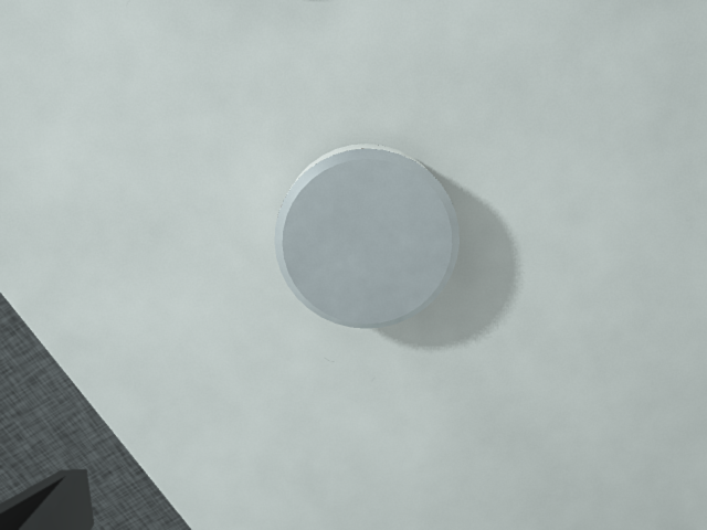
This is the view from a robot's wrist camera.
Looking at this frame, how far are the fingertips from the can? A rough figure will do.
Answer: Around 190 millimeters, I'd say.
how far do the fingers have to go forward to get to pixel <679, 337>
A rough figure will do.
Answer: Something like 228 millimeters.
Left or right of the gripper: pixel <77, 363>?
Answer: Left.
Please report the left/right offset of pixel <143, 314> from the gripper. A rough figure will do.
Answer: My estimate is 123 millimeters to the left.
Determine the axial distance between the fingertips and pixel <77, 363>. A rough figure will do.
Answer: Roughly 225 millimeters ahead of the tips.
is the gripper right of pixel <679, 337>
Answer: No.
